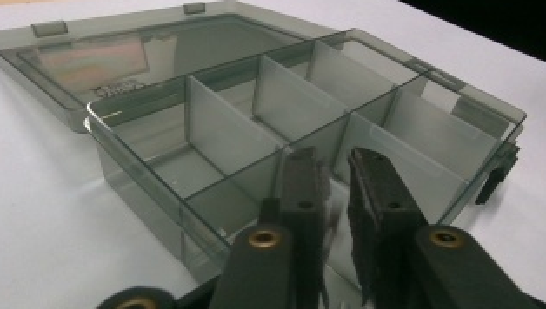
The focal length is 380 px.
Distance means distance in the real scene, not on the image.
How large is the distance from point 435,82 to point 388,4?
0.944 ft

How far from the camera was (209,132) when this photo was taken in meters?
0.181

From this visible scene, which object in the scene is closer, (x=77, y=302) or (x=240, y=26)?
(x=77, y=302)

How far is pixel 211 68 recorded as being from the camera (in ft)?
0.616

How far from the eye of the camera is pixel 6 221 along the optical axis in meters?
0.153

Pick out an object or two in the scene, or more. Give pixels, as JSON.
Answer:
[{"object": "box", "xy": [277, 131]}]

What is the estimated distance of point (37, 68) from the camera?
230 millimetres

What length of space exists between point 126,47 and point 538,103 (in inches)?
13.69

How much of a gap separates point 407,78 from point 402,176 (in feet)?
0.313

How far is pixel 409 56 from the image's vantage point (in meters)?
0.243

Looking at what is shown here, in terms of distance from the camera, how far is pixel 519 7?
0.669 m

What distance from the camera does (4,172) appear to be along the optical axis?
0.171 m

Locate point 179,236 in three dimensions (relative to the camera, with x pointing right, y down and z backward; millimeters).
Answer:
(-33, 30, -137)

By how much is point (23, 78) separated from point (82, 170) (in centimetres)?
6.0

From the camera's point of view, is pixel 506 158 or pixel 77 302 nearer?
pixel 77 302

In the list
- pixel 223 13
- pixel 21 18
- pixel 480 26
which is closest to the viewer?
pixel 21 18

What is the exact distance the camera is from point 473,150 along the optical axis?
0.617 feet

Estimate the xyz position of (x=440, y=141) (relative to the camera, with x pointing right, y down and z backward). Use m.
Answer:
(0.091, -0.007, -0.199)
